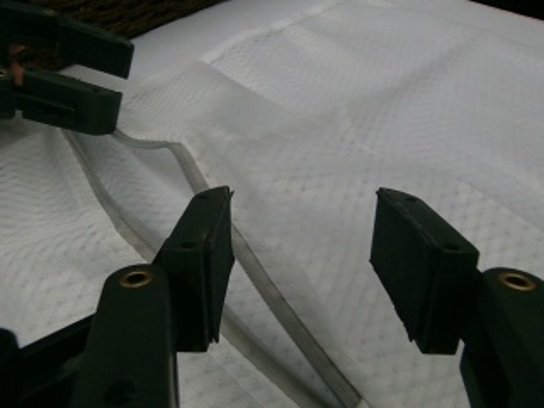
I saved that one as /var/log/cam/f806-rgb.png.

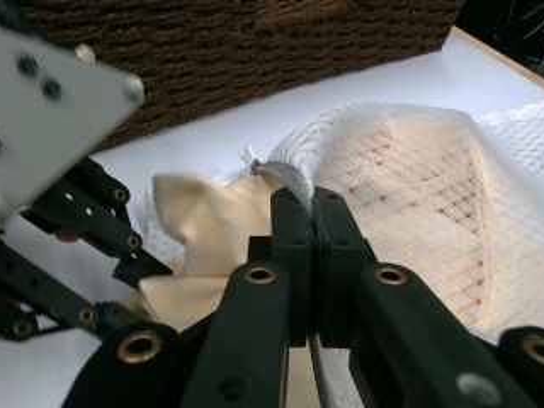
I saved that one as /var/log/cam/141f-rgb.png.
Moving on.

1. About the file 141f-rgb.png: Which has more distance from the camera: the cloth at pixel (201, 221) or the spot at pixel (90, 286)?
The spot at pixel (90, 286)
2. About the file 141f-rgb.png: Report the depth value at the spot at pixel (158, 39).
About 236 millimetres
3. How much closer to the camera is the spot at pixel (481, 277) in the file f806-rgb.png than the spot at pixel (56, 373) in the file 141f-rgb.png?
112 millimetres
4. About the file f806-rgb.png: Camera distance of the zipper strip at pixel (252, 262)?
About 164 millimetres
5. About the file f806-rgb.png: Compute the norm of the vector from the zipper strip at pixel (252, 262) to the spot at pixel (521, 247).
About 120 millimetres
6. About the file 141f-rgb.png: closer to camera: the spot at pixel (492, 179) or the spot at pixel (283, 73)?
The spot at pixel (492, 179)
